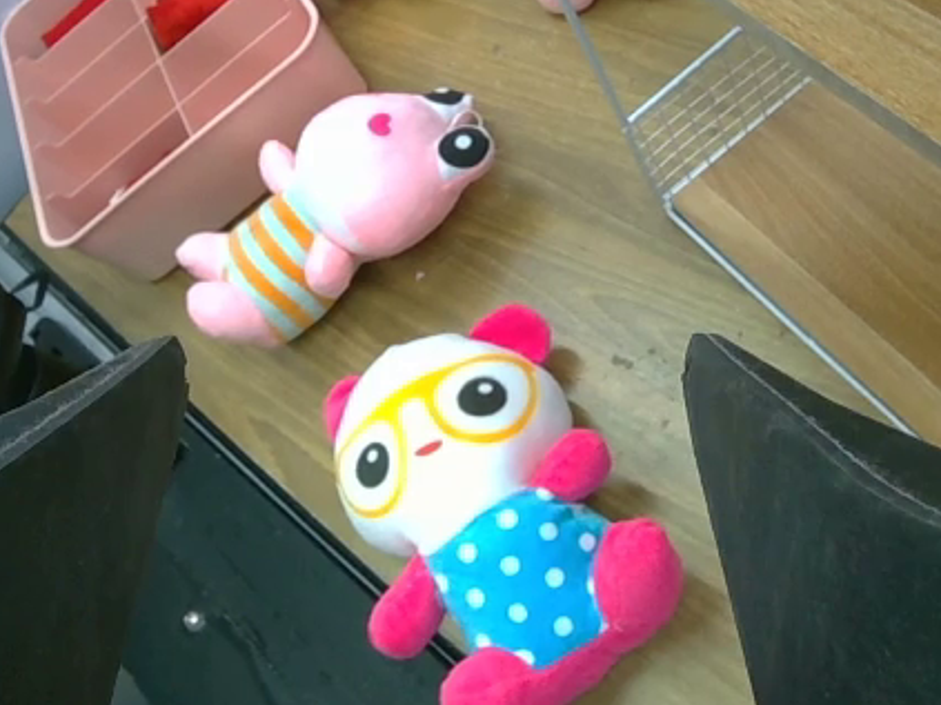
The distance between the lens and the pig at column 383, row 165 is 47.2 centimeters.
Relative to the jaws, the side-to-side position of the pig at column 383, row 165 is 3.7 centimeters to the left.
